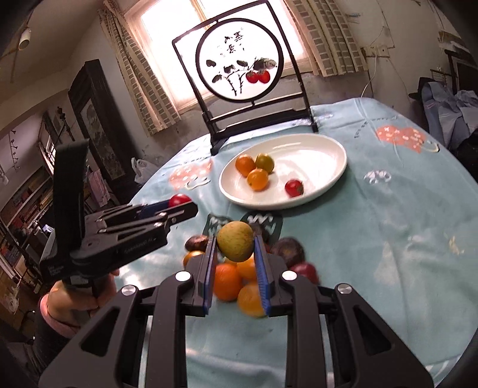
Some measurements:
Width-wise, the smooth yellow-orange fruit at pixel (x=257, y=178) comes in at 39 mm.
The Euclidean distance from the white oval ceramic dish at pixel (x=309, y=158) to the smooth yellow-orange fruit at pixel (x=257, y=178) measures 133 mm.
